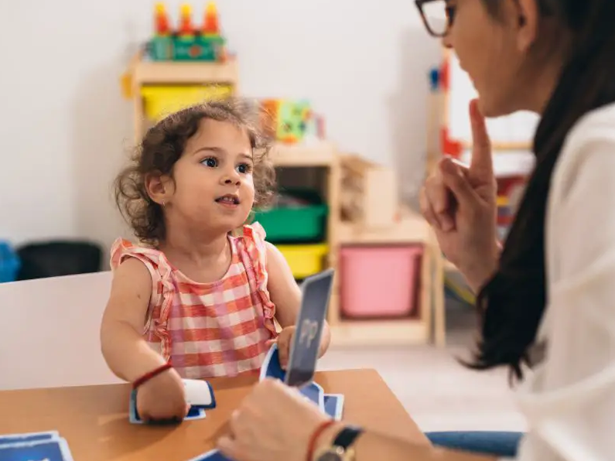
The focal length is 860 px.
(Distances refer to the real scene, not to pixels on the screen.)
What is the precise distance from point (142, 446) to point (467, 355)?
225 cm

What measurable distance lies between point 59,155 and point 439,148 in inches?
63.6

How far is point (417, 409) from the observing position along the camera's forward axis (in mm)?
2768

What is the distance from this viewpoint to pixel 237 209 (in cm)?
142

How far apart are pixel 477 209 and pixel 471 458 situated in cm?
50

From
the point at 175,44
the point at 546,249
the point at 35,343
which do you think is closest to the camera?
the point at 546,249

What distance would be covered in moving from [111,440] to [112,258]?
0.43 metres

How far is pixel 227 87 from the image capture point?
3228 mm

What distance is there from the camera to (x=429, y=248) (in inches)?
136

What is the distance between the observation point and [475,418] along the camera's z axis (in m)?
2.71

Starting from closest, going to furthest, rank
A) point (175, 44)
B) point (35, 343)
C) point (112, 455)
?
point (112, 455), point (35, 343), point (175, 44)

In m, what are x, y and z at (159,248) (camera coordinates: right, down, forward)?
(-0.25, 0.03, 1.47)

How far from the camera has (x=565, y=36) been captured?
877 mm

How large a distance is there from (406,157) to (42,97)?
1.58 metres

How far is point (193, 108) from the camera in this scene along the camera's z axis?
1.50 m

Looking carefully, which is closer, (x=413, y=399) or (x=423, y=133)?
(x=413, y=399)

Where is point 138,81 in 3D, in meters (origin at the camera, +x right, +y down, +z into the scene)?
(-0.63, -0.56, 3.23)

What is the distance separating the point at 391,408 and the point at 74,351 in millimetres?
612

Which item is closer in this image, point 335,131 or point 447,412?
point 447,412

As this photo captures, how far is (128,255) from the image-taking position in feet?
4.48

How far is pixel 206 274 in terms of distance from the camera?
1.47m

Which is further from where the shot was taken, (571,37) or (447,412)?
(447,412)

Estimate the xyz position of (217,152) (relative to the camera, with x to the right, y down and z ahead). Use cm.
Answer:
(-15, -13, 143)
